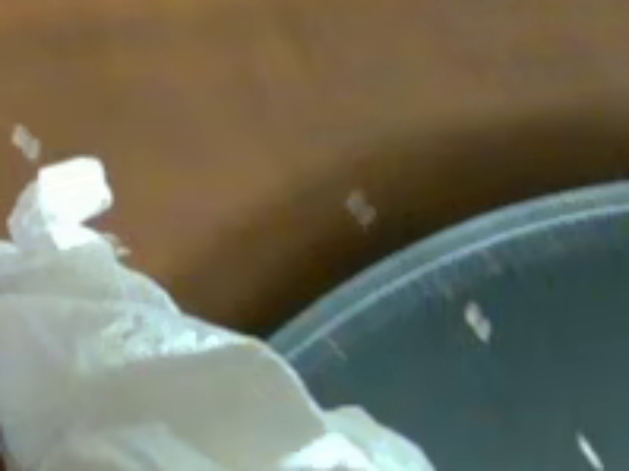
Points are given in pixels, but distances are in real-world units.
point-to-point distance the spot at [248, 260]–the spot at [611, 311]: 0.10 m
the spot at [153, 102] → the spot at [1, 61] length: 0.04 m
the spot at [210, 263] observed depth: 0.30 m
the spot at [140, 52] distance from lens: 0.29 m
